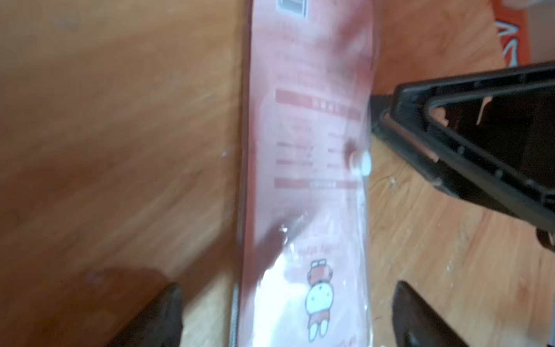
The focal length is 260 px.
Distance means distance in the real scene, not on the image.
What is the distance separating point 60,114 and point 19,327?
2.20 inches

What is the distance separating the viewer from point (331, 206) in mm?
138

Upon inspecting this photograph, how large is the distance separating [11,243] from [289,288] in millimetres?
98

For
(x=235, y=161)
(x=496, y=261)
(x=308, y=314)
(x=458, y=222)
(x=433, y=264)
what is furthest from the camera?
(x=496, y=261)

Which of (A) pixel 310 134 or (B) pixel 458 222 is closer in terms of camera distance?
(A) pixel 310 134

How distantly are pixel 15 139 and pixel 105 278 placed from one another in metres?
0.046

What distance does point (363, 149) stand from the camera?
0.500 ft

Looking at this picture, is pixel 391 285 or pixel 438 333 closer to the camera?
pixel 438 333

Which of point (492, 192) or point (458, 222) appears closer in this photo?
point (492, 192)

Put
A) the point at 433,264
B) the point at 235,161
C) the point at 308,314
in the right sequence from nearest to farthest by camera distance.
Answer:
the point at 235,161
the point at 308,314
the point at 433,264

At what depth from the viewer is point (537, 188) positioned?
114 mm

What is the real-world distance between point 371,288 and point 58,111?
16.7cm

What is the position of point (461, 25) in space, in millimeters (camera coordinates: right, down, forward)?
(183, -138, 244)

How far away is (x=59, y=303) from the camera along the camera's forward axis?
0.081 m

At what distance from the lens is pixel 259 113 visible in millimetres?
115

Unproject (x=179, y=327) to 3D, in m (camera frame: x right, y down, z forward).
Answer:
(-0.035, 0.051, 0.099)

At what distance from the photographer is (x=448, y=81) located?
4.62 inches

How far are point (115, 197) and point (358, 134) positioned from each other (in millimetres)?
121

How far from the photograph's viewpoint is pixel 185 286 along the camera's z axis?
10.0 centimetres

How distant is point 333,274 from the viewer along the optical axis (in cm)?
14.0

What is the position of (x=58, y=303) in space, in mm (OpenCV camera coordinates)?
(-63, 35, 80)

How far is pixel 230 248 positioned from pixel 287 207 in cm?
3.1

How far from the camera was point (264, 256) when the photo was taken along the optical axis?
0.387ft
